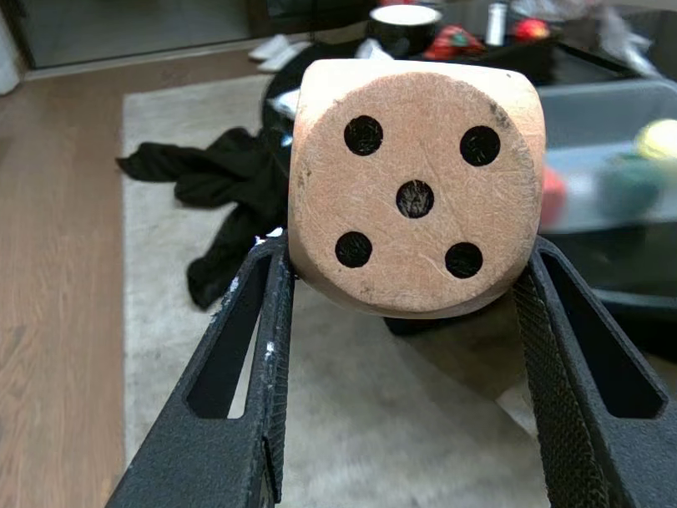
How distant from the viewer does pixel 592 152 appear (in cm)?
63.9

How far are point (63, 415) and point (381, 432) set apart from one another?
1.716ft

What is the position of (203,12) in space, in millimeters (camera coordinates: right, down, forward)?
(-619, -1103, 2544)

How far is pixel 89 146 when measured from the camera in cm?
161.2

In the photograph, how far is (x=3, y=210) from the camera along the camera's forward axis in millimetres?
1372

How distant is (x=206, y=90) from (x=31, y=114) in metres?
0.561

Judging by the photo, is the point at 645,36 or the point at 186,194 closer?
the point at 645,36

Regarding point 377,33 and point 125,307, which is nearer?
point 377,33

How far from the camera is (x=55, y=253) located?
1.232 meters

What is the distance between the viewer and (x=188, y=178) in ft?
4.542

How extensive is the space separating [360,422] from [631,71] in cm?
67.4

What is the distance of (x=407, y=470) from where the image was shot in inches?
30.83

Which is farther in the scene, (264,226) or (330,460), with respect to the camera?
(264,226)

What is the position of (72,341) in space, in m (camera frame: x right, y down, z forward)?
(-0.497, 0.163, 1.022)

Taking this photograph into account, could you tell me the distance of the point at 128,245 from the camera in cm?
124.2

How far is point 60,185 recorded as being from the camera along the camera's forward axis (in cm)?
145.3

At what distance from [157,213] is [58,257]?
9.45 inches

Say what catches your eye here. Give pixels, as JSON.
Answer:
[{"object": "dice", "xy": [416, 192]}]
